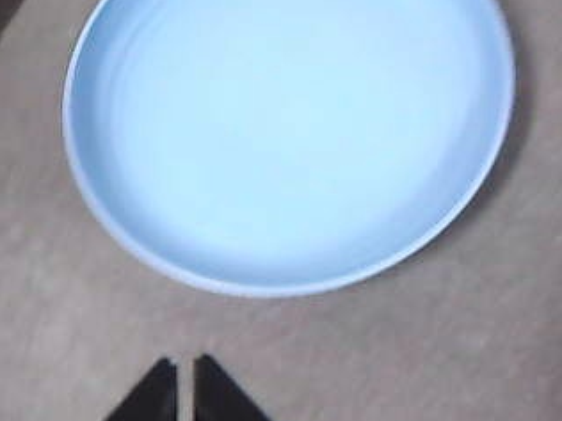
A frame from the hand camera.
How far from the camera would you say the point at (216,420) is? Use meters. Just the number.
0.100
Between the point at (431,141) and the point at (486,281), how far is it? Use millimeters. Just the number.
65
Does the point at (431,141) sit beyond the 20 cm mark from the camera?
Yes.
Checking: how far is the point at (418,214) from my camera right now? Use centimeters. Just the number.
34.6
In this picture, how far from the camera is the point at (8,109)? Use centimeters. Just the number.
40.4
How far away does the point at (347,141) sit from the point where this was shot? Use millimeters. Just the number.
371
